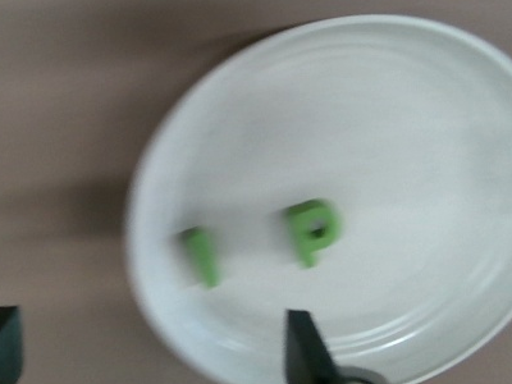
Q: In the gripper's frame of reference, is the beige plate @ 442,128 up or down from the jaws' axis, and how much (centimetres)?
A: Up by 5.9 centimetres.
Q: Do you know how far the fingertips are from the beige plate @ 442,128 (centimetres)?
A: About 15.8 centimetres.
